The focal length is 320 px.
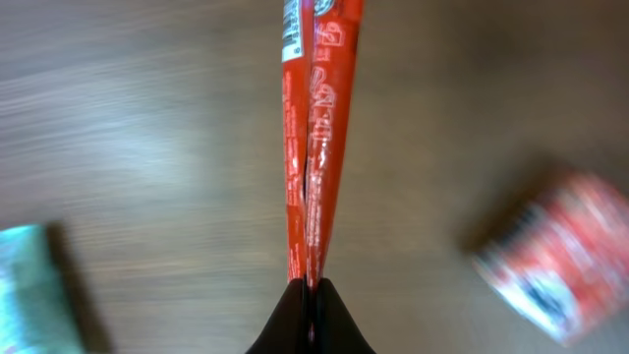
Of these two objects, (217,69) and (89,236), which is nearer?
(217,69)

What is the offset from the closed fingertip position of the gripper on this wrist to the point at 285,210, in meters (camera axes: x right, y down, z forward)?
(-0.017, -0.012, 0.115)

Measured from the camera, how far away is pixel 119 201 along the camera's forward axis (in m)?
0.224

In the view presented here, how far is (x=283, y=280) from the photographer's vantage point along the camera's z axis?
0.216 meters

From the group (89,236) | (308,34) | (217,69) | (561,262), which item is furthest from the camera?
(89,236)

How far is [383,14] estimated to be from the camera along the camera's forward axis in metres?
0.188

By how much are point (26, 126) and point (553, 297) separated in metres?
0.354

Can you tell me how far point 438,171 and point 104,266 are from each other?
24.3 centimetres

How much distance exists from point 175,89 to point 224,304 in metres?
0.151

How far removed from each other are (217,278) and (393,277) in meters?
0.120

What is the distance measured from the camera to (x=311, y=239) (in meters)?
0.080

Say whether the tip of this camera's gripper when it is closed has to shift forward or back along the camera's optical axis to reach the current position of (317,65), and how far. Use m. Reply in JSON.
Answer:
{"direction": "back", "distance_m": 0.023}

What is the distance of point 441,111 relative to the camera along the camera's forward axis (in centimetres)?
19.1

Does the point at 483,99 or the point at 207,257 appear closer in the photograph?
the point at 483,99

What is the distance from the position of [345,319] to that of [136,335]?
0.236 metres

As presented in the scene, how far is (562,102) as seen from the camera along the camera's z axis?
7.21 inches

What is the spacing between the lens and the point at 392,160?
7.80 inches

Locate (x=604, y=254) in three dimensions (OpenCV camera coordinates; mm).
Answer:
(152, 41, 164)

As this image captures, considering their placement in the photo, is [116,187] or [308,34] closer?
[308,34]

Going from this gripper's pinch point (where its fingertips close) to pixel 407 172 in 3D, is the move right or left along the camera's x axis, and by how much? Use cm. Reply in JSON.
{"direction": "right", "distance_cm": 6.0}

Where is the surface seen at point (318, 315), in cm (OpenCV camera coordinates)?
(0.2, 3.1, 7.1)

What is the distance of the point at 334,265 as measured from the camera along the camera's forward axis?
0.692ft

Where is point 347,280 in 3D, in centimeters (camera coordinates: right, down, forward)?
(2.4, 6.9, 21.1)

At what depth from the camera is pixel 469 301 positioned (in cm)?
20.4

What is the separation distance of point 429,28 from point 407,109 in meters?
0.049

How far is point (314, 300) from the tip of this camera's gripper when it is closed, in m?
0.015

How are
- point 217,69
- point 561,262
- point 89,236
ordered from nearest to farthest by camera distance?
point 561,262
point 217,69
point 89,236
